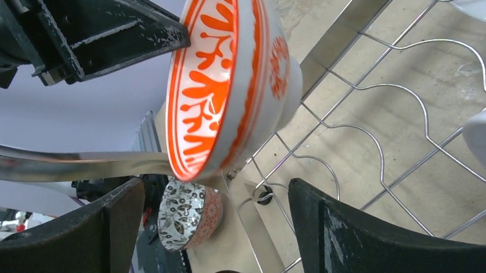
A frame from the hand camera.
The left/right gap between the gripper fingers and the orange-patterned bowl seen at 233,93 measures 0.007 metres right.
